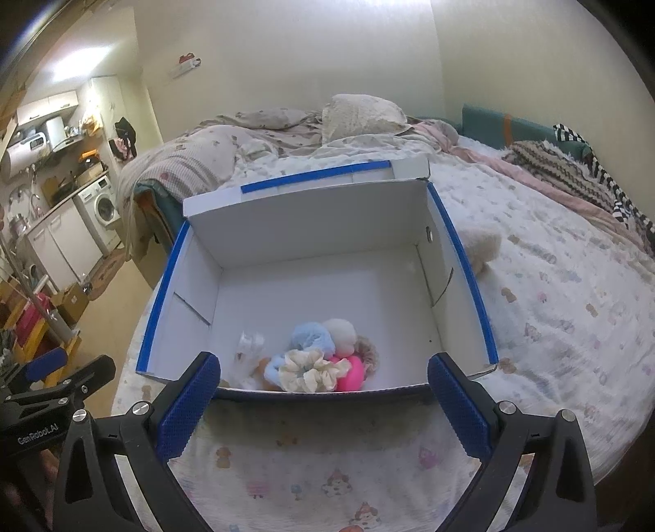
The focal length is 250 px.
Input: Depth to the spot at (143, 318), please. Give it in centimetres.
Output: 40.5
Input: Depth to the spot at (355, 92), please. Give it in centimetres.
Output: 130.8
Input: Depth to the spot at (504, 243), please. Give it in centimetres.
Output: 40.3
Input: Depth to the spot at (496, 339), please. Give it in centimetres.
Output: 27.4
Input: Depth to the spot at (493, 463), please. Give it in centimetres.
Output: 4.1
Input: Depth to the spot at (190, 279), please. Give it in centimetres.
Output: 31.2
